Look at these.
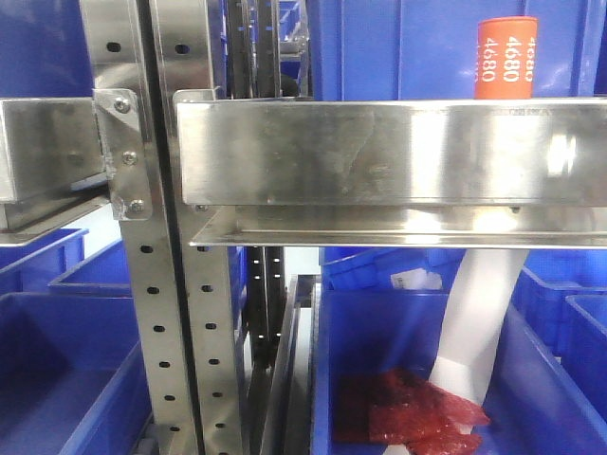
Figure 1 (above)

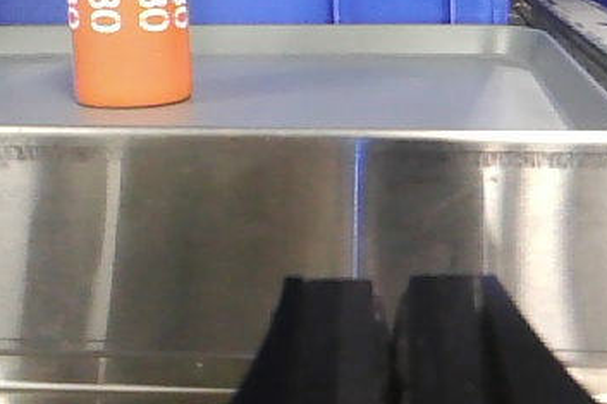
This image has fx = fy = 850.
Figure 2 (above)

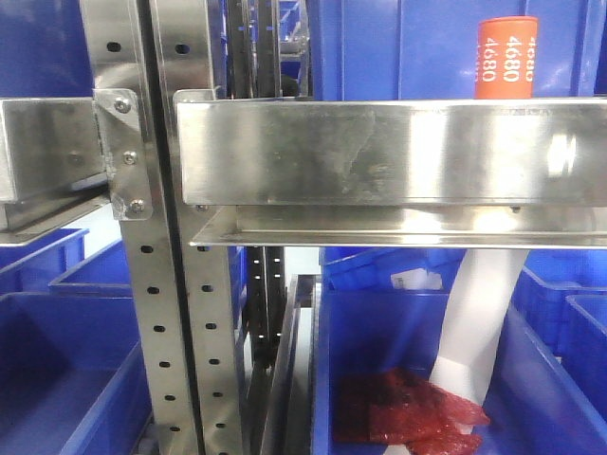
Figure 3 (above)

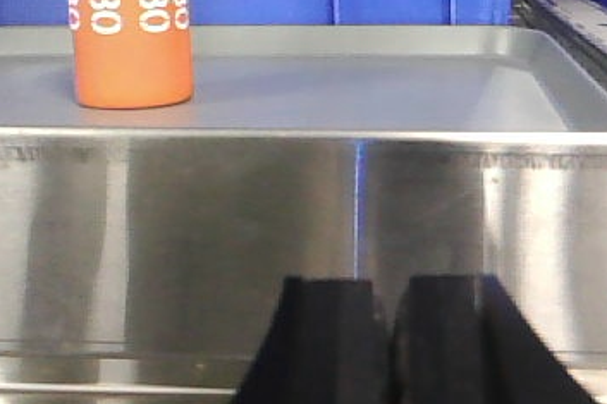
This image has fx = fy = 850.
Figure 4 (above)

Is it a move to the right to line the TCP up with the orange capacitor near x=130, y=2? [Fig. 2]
nope
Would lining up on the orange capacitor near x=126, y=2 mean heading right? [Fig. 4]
nope
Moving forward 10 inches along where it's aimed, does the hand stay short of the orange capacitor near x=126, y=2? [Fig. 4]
nope
